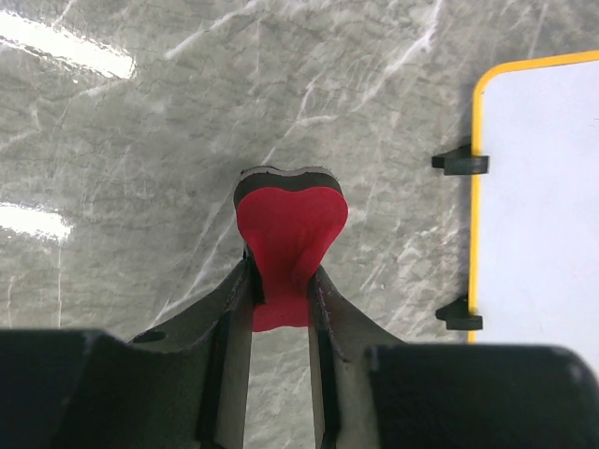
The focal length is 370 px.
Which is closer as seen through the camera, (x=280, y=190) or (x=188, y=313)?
(x=188, y=313)

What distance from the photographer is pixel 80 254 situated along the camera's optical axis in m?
0.203

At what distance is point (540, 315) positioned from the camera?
0.312m

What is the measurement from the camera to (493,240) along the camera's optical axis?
0.994 ft

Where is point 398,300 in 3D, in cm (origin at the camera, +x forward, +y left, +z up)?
(32.2, -8.8, -6.5)

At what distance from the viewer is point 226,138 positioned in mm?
218

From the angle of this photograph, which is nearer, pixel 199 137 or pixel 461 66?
pixel 199 137

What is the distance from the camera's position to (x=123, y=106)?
0.623 feet

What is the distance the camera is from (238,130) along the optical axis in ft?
0.718

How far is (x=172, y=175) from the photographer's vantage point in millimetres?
211

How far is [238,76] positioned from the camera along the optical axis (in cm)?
21.0

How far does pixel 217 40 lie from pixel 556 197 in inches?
10.16

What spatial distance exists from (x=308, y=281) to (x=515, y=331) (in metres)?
0.284

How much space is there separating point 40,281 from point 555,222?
13.66 inches

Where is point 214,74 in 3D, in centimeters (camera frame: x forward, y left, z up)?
(20.4, 4.7, 8.5)

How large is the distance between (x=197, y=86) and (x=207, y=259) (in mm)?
104

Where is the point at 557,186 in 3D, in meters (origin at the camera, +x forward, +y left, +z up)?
(0.265, -0.190, 0.029)

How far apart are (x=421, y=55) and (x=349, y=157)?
0.291ft

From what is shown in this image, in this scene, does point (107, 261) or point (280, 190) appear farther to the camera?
point (107, 261)

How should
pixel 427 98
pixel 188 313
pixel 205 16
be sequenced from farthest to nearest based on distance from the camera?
1. pixel 427 98
2. pixel 205 16
3. pixel 188 313

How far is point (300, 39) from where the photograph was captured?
21.8cm

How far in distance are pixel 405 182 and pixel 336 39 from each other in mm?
117

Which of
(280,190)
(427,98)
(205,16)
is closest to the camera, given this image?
(280,190)
